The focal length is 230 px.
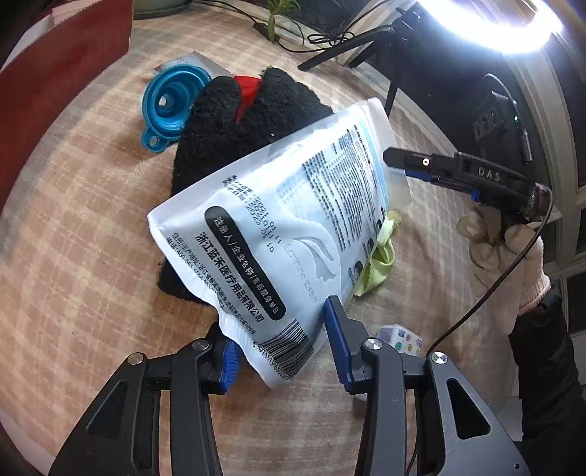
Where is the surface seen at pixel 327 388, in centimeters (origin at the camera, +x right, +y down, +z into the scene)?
(3.3, 12.1, 15.8)

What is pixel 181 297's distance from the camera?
12.2cm

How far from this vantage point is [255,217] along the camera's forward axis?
0.268 feet

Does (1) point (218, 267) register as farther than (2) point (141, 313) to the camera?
No

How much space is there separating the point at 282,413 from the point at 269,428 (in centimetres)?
1.7

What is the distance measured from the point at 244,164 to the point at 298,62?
31.3cm

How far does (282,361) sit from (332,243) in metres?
0.070

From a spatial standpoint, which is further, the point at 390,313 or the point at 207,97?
the point at 390,313

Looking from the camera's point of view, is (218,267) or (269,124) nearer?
(218,267)

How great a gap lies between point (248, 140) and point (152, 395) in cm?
13.3

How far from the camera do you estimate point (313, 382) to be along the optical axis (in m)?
0.155

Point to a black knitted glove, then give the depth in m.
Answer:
(227,132), 0.116 m

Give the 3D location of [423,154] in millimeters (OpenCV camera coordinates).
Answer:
(112, -74, 153)

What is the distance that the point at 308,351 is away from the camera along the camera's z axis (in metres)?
0.122

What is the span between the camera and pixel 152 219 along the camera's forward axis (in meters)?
0.061

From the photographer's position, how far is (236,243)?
7.7 cm

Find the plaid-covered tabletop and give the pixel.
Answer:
(91,227)

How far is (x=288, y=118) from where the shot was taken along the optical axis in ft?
0.422

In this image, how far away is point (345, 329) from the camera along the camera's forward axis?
8.5 cm

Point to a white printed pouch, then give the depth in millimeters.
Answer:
(293,227), 98 millimeters
